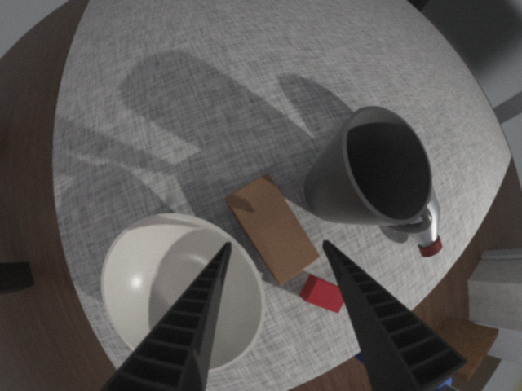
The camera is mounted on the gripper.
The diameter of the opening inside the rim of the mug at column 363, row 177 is 0.077 metres.
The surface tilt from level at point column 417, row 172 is 87 deg.
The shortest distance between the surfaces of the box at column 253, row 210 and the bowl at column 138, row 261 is 0.013 metres.
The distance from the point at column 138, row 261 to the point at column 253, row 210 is 0.113 metres.
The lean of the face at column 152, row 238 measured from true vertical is 34 deg.
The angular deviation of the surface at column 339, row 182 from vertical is 3 deg.
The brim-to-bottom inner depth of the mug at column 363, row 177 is 0.093 metres.
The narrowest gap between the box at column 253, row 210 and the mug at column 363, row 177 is 0.022 metres.
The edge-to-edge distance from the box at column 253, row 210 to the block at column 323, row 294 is 0.017 metres.
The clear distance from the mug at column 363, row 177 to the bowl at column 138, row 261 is 0.069 metres.
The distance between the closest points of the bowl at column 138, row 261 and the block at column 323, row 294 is 0.045 metres.
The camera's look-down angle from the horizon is 77 deg.
